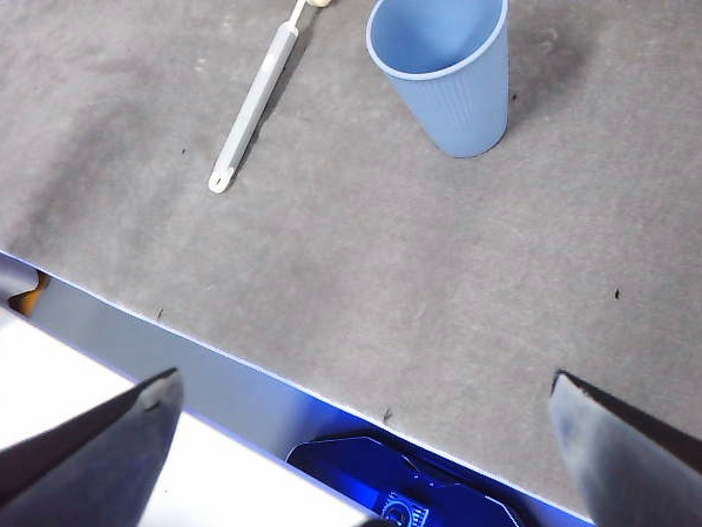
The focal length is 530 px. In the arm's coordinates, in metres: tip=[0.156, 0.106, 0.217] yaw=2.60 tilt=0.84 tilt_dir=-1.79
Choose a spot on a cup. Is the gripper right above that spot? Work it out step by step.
Cup: at (439, 49)
Spot straight below the gripper: (481, 458)
Error right in the picture ≈ -0.001 m
Error up in the picture ≈ 0.265 m
Picture right, in the arm's axes = (cos(yaw), sin(yaw)) = (cos(2.60), sin(2.60)) = (-0.857, 0.516)
Picture up, in the arm's axes = (-sin(yaw), cos(yaw)) = (-0.516, -0.857)
Move = error right * picture right + error up * picture up = -0.001 * (-0.857, 0.516) + 0.265 * (-0.516, -0.857) = (-0.136, -0.228) m
Target = tip + move = (0.156, 0.106) + (-0.136, -0.228) = (0.020, -0.122) m
Length of the move = sqrt((-0.136)^2 + (-0.228)^2) = 0.265 m
Lined up (within 0.02 m)? 0.265 >= 0.02, so no
